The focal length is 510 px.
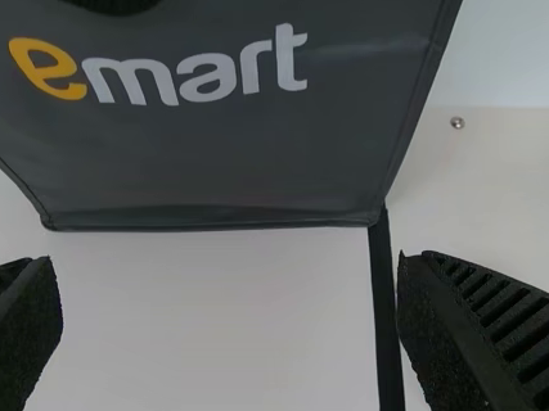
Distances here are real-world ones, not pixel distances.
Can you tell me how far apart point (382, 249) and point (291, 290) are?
3.45 inches

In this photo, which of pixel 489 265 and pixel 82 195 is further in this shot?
pixel 489 265

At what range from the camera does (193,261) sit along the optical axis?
43.0 centimetres

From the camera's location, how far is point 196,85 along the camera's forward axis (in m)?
0.265

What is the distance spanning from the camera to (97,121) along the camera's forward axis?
29.7 centimetres

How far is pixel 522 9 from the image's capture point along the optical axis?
0.404 m

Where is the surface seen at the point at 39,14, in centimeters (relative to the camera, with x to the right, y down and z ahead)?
(-10.5, -8.5, 22.7)

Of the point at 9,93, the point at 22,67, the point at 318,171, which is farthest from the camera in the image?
the point at 318,171

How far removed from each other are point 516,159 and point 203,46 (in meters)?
0.354

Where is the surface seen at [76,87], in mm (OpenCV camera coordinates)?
(-105, -62, 270)

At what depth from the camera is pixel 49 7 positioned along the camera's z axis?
0.730 ft

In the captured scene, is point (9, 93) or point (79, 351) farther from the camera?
point (79, 351)

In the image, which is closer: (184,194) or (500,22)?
(184,194)

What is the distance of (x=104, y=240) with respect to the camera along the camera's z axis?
437 mm

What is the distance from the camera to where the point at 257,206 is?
1.352 feet

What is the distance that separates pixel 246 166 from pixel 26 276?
0.255 meters

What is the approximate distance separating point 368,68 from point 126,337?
0.905ft

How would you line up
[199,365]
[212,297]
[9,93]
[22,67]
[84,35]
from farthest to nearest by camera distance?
[212,297], [199,365], [9,93], [22,67], [84,35]

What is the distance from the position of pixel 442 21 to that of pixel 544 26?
0.743 ft

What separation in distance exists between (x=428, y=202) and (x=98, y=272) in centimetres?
29.7

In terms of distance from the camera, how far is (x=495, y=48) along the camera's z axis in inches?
17.30

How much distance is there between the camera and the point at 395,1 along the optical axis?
235 mm

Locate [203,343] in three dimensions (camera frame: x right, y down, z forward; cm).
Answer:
(-5.7, 11.0, 39.7)
